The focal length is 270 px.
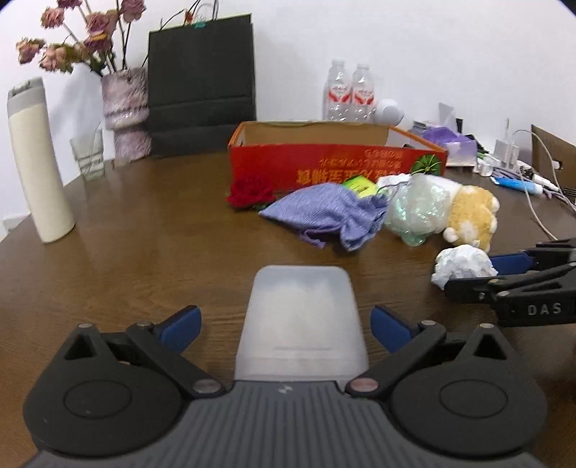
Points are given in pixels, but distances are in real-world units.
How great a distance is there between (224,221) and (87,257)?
0.169 meters

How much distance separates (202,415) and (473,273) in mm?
205

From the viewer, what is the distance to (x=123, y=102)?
48.2 cm

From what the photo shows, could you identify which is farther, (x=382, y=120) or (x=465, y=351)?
(x=382, y=120)

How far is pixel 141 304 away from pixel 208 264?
0.072m

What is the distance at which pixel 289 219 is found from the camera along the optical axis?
26.6 centimetres

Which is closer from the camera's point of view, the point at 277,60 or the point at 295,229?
the point at 295,229

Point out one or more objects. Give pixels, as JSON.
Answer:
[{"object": "frosted plastic tub", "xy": [302, 324]}]

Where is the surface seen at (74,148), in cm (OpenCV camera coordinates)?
(-47.1, -20.6, 43.0)

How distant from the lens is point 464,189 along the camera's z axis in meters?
0.257

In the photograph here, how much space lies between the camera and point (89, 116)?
58.1 centimetres

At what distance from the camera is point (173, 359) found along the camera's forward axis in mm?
70

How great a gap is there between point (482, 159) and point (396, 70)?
33.3cm

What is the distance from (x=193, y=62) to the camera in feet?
1.537

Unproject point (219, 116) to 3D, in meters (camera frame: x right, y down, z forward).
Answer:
(-0.149, -0.277, 0.537)

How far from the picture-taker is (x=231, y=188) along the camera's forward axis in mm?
309

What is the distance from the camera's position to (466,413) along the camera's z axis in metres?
0.041

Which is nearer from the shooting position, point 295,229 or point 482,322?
point 482,322
